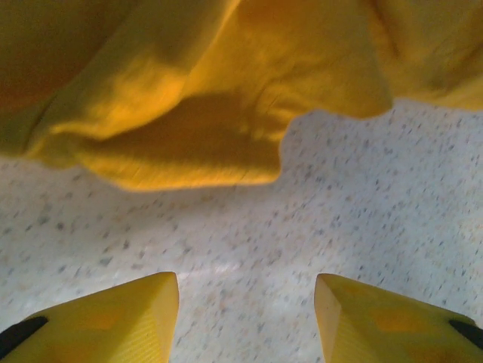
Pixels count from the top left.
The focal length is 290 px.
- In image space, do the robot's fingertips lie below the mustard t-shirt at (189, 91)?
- yes
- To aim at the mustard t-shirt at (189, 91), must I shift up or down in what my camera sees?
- up
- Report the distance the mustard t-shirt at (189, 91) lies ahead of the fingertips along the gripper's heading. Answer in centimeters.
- 3.0 cm
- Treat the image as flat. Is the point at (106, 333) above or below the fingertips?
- below
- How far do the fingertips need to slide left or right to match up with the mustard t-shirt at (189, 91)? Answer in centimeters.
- 1.9 cm to the left
